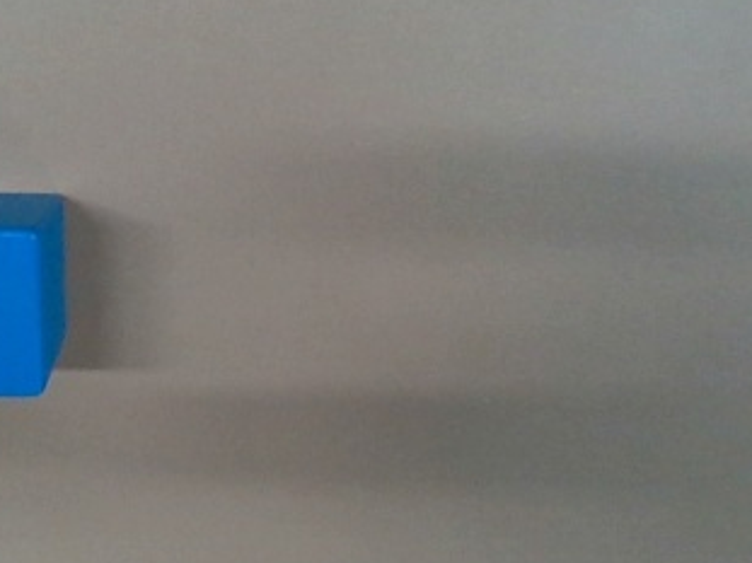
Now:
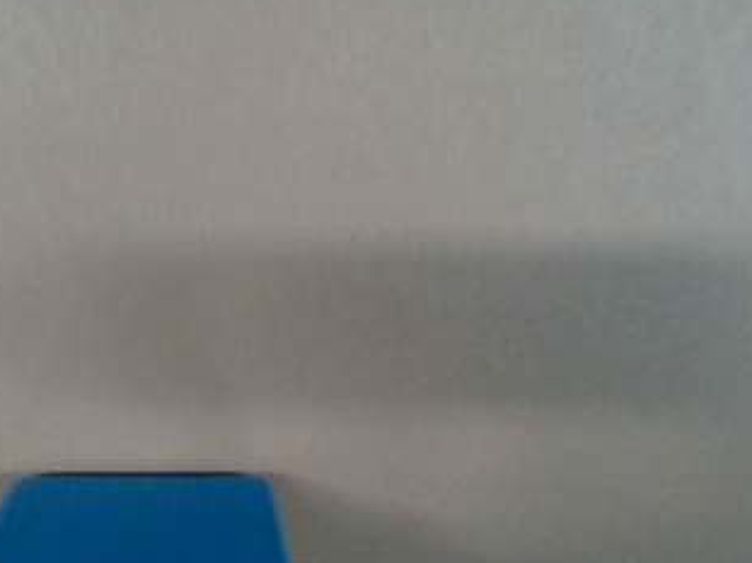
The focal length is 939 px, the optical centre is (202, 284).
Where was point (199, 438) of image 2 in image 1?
[31, 163]
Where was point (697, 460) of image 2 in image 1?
[344, 183]
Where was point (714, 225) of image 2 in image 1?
[351, 32]
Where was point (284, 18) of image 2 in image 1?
out of view
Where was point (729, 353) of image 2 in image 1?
[362, 115]
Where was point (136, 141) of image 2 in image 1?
out of view
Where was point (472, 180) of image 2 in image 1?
[196, 0]
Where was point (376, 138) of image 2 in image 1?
out of view
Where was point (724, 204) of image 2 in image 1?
[357, 17]
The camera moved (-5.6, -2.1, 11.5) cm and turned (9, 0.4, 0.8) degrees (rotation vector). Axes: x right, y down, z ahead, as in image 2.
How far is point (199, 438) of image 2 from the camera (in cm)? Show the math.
In image 1: (31, 163)
Lens distortion: small
Without the rotation = (31, 163) rotated by (-9, -0.4, -0.8) degrees = (25, 314)
Shift in x = 25 − 199 = -174 px
Pixels from centre = 25 − 202 = -177 px
Depth = (focal length × move right − pixels from centre × move ahead) ÷ shift = (939 × (-5.6) − (-177) × 11.5) ÷ (-174) = (-5258.4 − (-2035.5)) ÷ (-174) = -3222.9 ÷ (-174) = 18.5 cm
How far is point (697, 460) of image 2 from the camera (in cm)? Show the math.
In image 1: (344, 183)
Lens distortion: small
Without the rotation = (344, 183) rotated by (-9, -0.4, -0.8) degrees = (336, 329)
Shift in x = 336 − 697 = -361 px
Pixels from centre = 336 − 202 = 134 px
Depth = (focal length × move right − pixels from centre × move ahead) ÷ shift = (939 × (-5.6) − 134 × 11.5) ÷ (-361) = (-5258.4 − 1541) ÷ (-361) = -6799.4 ÷ (-361) = 18.8 cm
